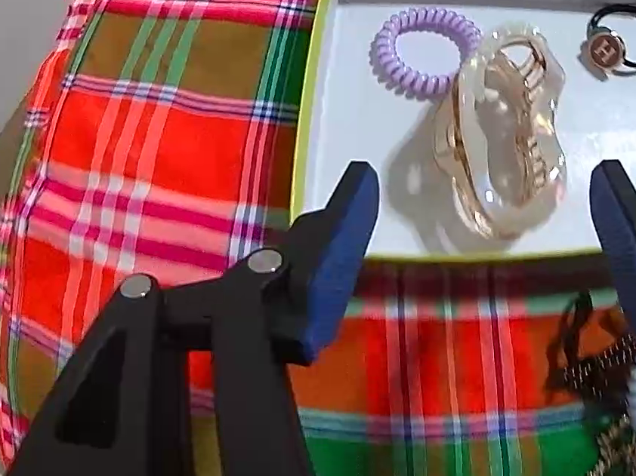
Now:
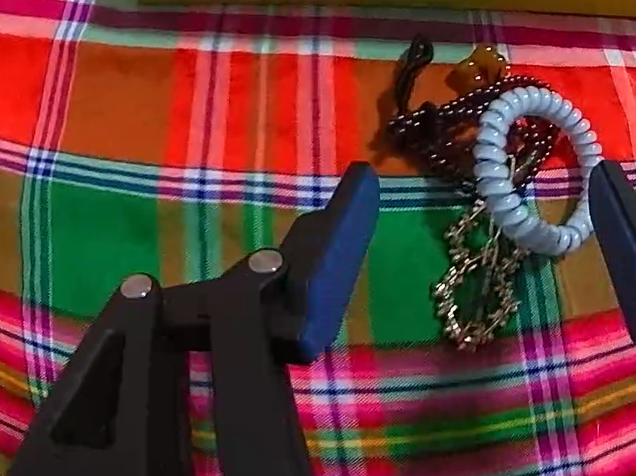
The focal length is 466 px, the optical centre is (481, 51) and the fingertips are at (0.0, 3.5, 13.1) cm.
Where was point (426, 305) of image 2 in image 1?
out of view
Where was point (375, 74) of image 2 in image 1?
[544, 327]
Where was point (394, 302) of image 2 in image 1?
out of view
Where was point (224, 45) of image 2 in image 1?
[409, 311]
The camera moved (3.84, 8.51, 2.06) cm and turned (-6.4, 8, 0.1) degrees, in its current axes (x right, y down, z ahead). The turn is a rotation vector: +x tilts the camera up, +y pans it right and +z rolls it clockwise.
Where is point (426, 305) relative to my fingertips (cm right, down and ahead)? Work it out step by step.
In image 1: out of view, so can't triangulate
Estimated depth ≈ 12.3 cm
Right of the camera ≈ -1.6 cm
Down from the camera ≈ 7.6 cm
Offset = (right, down, depth) - fingertips = (-1.6, 7.6, 12.3) - (0.0, 3.5, 13.1) = (-1.6, 4.1, -0.8) cm
Between the fingers? no
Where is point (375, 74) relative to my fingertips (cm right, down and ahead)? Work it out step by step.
In image 1: (544, 327)
Lens distortion: too large to triangulate
Estimated depth ≈ 15.6 cm
Right of the camera = (x - centre x) * depth / focal length = (375 - 481) * 15.6 / 466 = -3.5 cm
Down from the camera = (y - centre y) * depth / focal length = (74 - 51) * 15.6 / 466 = 0.8 cm
Offset = (right, down, depth) - fingertips = (-3.5, 0.8, 15.6) - (0.0, 3.5, 13.1) = (-3.5, -2.7, 2.5) cm
Between the fingers? no
